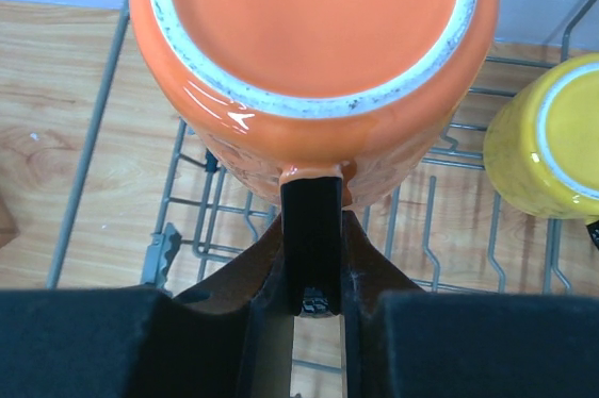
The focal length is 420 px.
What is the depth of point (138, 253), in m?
0.351
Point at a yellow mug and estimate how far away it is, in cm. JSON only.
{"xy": [583, 145], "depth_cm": 20.2}
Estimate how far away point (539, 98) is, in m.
0.208
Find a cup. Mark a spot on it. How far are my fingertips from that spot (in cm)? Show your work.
Where the fingertips would meet: at (319, 221), depth ~ 14.9 cm
Cup: at (316, 42), depth ~ 8.2 cm
Forward = object depth - fingertip depth = 8.2 - 14.9 = -6.7 cm
Right of the fingertips ~ 0.2 cm
Down from the fingertips ~ -4.4 cm
Straight-line distance = sqrt(forward**2 + right**2 + down**2) = sqrt((-6.7)**2 + 0.2**2 + (-4.4)**2) = 8.0 cm
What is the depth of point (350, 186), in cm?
10.7
